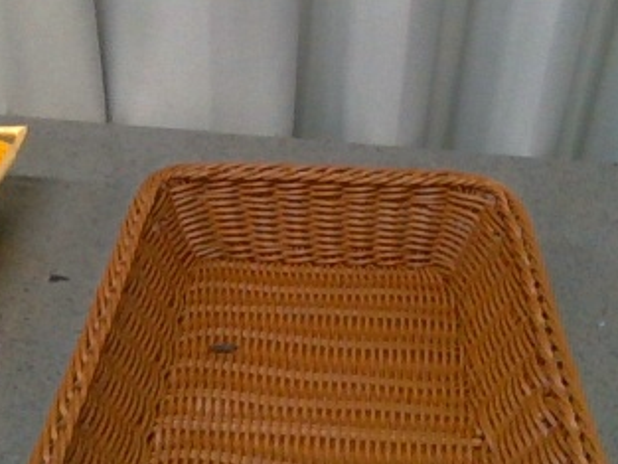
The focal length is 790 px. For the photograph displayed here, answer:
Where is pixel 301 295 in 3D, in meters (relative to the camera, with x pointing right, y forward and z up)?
(-0.006, 0.504, -0.039)

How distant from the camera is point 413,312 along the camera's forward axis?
1.625 feet

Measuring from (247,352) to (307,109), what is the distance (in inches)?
12.07

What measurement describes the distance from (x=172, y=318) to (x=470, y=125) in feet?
1.20

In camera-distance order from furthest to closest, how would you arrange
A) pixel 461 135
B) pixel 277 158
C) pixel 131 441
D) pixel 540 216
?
pixel 461 135
pixel 277 158
pixel 540 216
pixel 131 441

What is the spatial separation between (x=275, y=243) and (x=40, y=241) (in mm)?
173

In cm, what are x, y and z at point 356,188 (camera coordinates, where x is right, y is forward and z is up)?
(3.0, 51.9, 2.9)

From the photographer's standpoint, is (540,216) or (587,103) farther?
(587,103)

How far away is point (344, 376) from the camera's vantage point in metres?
0.45

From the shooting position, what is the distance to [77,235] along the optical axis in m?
0.56

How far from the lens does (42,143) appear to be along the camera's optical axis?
66.8 cm

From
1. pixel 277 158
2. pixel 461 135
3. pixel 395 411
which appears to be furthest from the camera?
pixel 461 135

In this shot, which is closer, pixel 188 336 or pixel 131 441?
pixel 131 441

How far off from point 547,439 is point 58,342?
11.01 inches

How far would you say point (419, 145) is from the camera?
0.71 meters

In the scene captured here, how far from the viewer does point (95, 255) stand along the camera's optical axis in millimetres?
547

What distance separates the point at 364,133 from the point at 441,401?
318 mm

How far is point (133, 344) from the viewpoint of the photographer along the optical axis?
42.5cm

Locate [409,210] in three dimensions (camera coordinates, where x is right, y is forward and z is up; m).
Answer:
(0.065, 0.525, 0.015)

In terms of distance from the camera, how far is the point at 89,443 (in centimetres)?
36.0

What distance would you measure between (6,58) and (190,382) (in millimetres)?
374

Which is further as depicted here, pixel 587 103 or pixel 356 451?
pixel 587 103

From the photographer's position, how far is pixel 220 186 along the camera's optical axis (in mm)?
520
